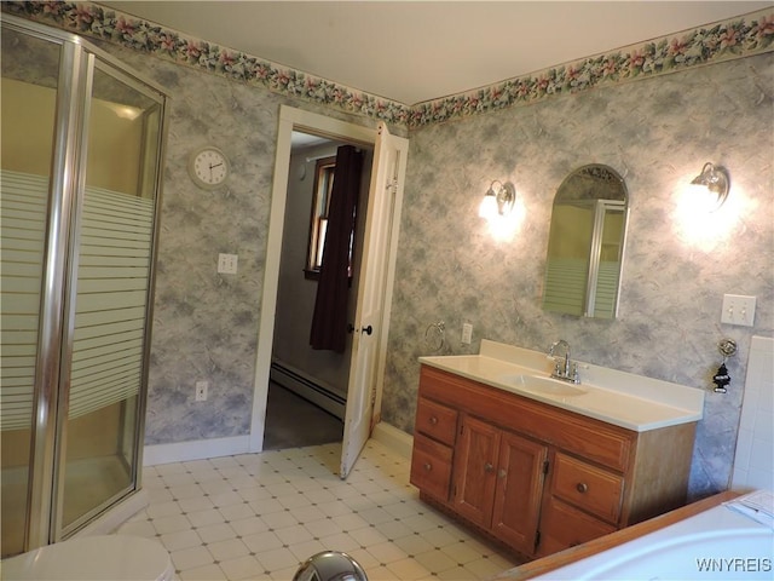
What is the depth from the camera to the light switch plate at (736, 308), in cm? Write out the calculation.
Edges: (721, 308), (755, 312)
True span across the line of sight ≈ 13.0 cm
Apparent span = √((755 - 721)² + (312 - 308)²) = 34 px
Focal length ≈ 540 px
Depth = focal length × true span / apparent span = 540 × 13.0 / 34 = 206.5 cm
